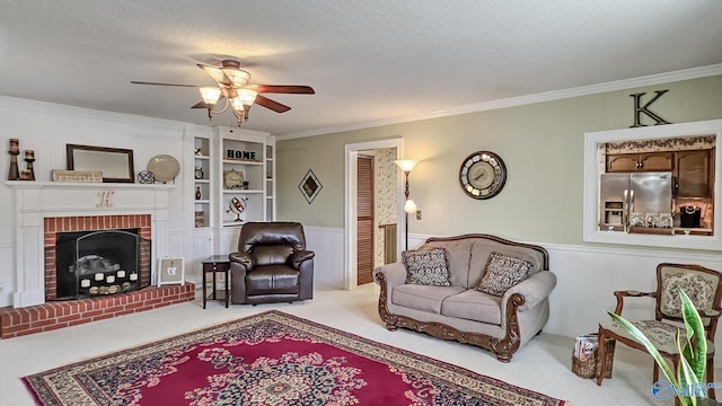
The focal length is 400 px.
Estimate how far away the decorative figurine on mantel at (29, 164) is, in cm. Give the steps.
Edge pixels: (28, 149), (28, 180)
Real size ≈ 34.5 cm
Size in pixels = 180 - 149 = 31 px
Distance = focal length · real size / size in pixels = 400 · 34.5 / 31 = 445.2 cm
